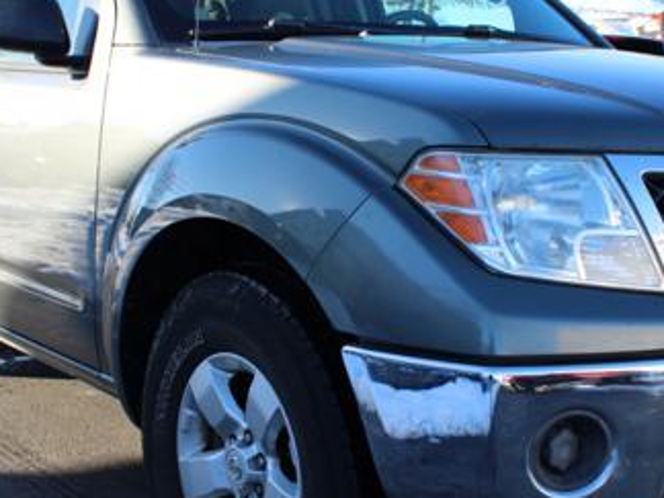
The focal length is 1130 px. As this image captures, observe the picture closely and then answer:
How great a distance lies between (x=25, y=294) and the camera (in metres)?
3.33

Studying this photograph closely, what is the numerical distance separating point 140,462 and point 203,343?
1505 mm

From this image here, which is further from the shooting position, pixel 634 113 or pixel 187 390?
pixel 187 390

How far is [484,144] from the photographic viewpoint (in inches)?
82.4

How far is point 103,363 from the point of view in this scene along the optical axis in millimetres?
3023

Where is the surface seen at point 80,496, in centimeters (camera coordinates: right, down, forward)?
(-79, 78, 358)

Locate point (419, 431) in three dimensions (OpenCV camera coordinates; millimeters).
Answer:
(154, 323, 2011)

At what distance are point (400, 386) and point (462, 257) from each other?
0.26m

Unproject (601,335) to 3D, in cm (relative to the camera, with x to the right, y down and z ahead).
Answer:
(47, 15, 197)

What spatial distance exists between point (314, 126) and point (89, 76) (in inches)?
38.5

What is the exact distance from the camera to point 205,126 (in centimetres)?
259

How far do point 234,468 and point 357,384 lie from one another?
56 cm

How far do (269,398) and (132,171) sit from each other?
2.52 ft

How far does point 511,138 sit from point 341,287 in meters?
0.42

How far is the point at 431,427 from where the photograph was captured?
200cm

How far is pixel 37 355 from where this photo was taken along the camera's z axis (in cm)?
339

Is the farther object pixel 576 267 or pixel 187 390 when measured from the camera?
pixel 187 390

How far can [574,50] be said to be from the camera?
3.22m

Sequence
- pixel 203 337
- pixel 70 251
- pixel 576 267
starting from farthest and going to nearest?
pixel 70 251 → pixel 203 337 → pixel 576 267

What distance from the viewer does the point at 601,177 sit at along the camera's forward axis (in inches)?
82.5

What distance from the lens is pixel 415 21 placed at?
11.6 ft

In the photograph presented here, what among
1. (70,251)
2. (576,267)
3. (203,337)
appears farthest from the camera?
(70,251)

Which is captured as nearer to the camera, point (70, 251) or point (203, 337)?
point (203, 337)
